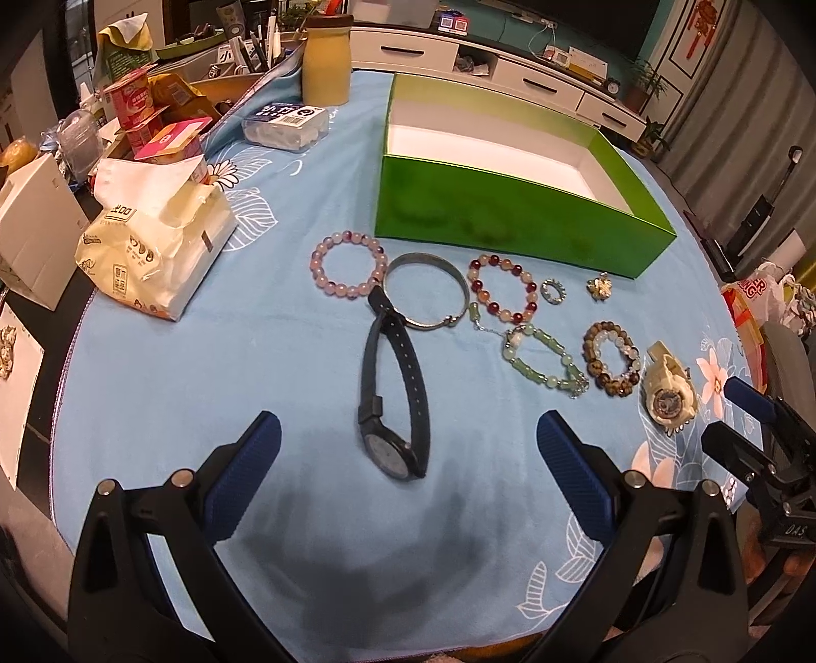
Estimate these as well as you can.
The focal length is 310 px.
(1) If a person described the brooch at (599, 286) as being to the left of the dark watch at (401, 459) here, did they get it right?
Solution: No.
(2) If a robot cleared objects in order of distance from the camera, nearest first, would the brooch at (599, 286) be cleared before the dark watch at (401, 459)?
Solution: No.
(3) Suppose the image is mirrored top-to-bottom; is the brooch at (599, 286) then positioned lower in it than the dark watch at (401, 459)?
Solution: Yes.
(4) Does the dark watch at (401, 459) miss out on being the less distant of it and the brooch at (599, 286) from the lens?
Solution: No.
(5) Horizontally in the camera view, the space between the dark watch at (401, 459) and the brooch at (599, 286) lies on which side of the brooch at (599, 286), left or right?
Solution: Left.
(6) Pulling the green box at (556, 201) toward the side edge of the photo it's farthest from: right or left?
Solution: Left.
